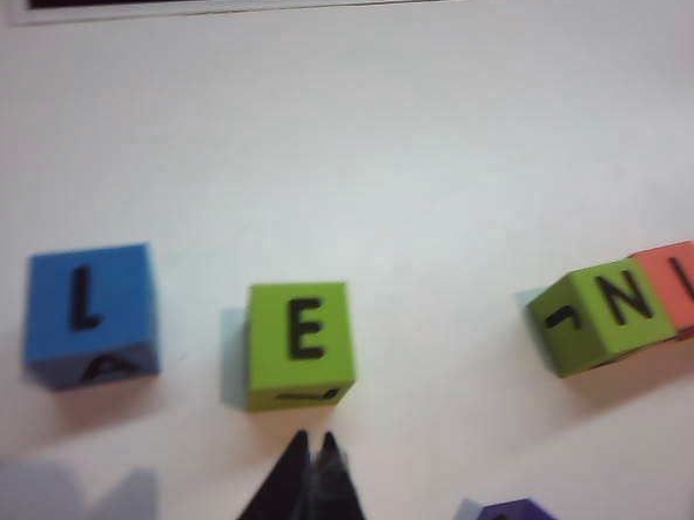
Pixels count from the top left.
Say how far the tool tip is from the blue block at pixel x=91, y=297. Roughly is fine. 7 in
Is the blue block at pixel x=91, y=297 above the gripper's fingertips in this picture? yes
